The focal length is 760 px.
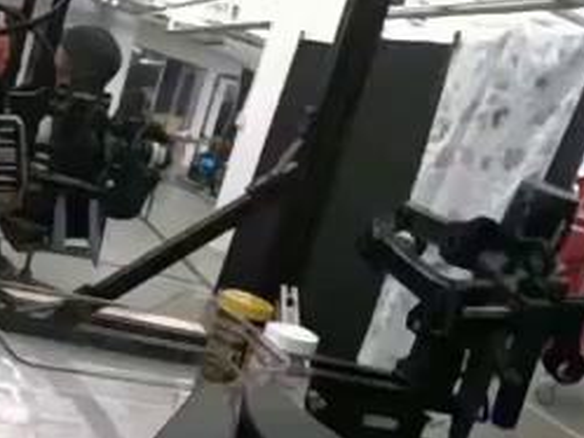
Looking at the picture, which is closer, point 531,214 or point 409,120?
point 531,214

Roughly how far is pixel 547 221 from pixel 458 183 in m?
1.99

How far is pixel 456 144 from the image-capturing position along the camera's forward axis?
2992 mm

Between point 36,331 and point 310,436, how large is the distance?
69.7 cm

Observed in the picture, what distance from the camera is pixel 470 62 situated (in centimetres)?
302.0

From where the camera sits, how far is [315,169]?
31.26 inches

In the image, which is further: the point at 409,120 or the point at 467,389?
the point at 409,120

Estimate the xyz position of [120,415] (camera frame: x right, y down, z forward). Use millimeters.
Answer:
(-140, 161, 600)

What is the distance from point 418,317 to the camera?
0.93 metres

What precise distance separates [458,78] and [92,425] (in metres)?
2.73

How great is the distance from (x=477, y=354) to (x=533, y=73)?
193.0cm

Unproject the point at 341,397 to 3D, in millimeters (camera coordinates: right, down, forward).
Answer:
(53, 200, 855)

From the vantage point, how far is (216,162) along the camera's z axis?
15.405 ft

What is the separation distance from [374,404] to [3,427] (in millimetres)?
475

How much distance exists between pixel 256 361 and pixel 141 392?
0.11 metres

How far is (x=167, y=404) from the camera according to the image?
66.2 cm

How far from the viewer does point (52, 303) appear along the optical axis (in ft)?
2.40

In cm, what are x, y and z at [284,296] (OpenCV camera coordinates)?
(-1.0, 8.2, 80.8)

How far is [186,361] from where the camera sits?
31.16 inches

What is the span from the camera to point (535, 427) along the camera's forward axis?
405.6 cm

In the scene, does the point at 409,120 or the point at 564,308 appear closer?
the point at 564,308
